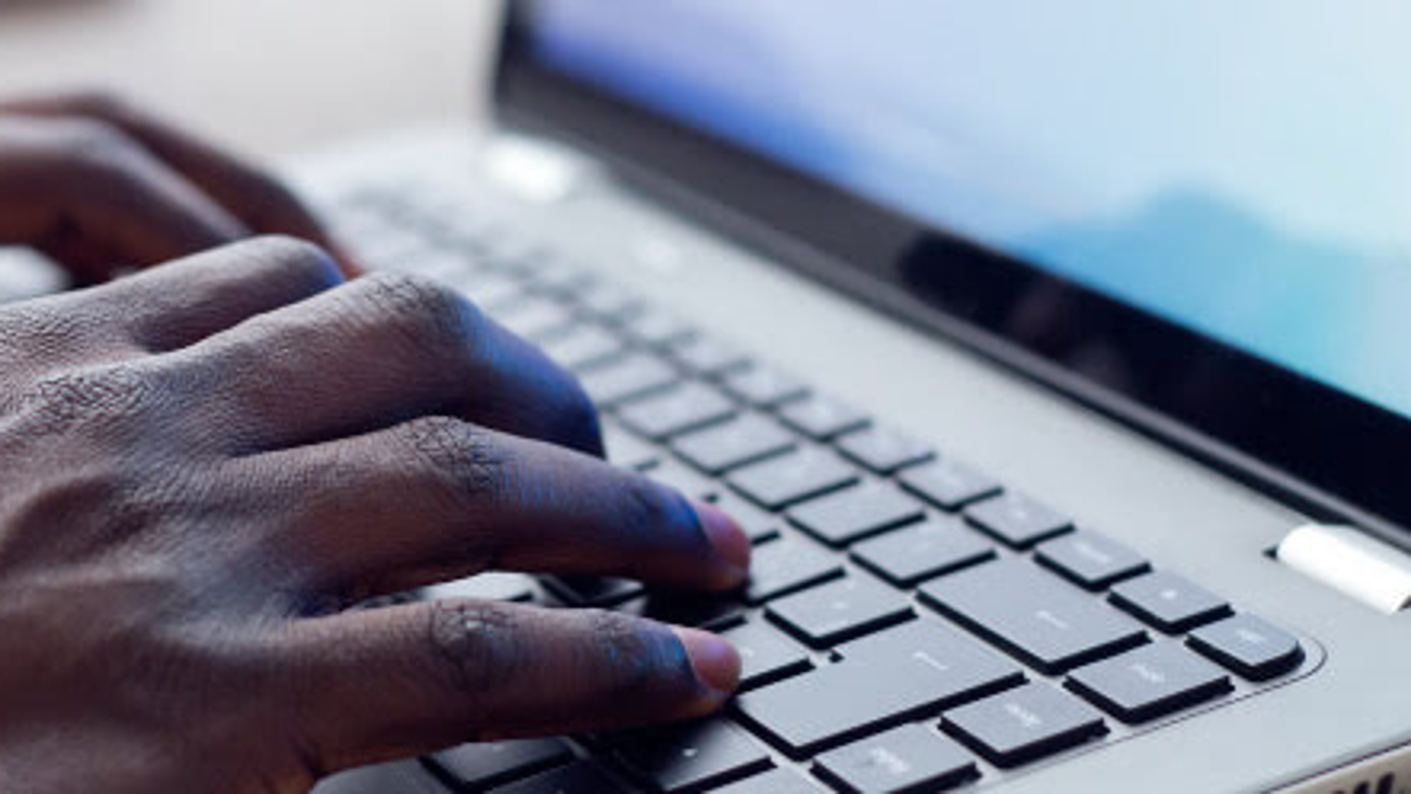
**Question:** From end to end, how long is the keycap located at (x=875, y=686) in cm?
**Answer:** 3.7

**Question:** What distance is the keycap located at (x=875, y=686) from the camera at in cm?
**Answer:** 50.6

